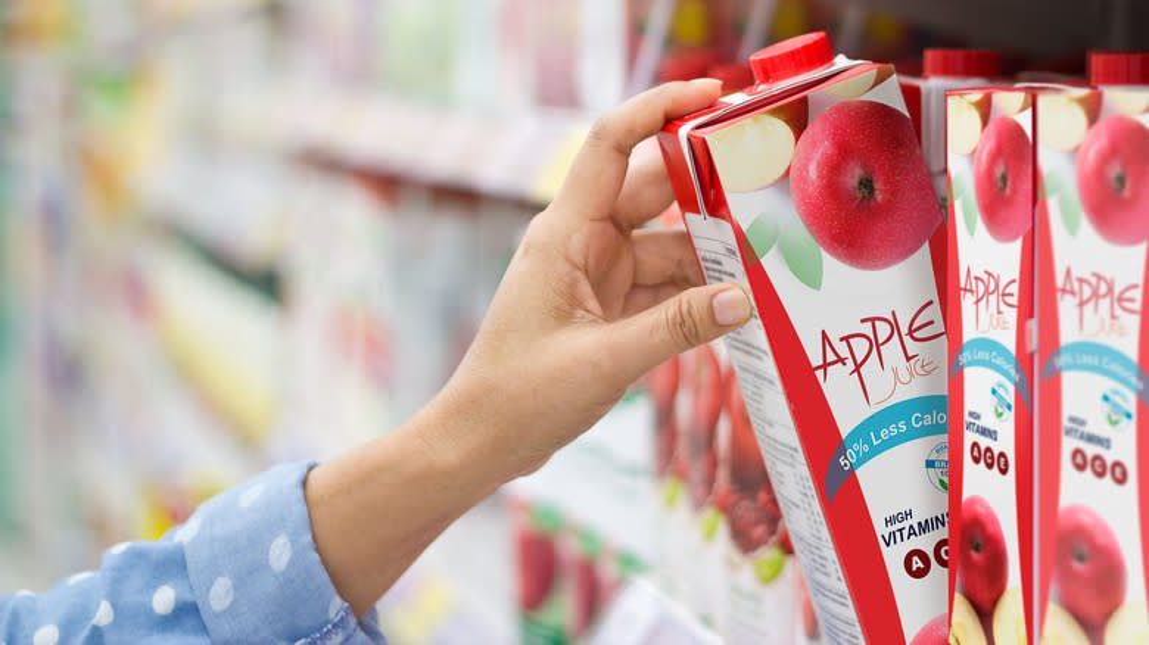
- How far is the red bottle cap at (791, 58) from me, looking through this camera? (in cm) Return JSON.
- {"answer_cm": 64.3}
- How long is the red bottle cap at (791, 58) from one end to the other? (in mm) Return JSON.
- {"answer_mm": 29}
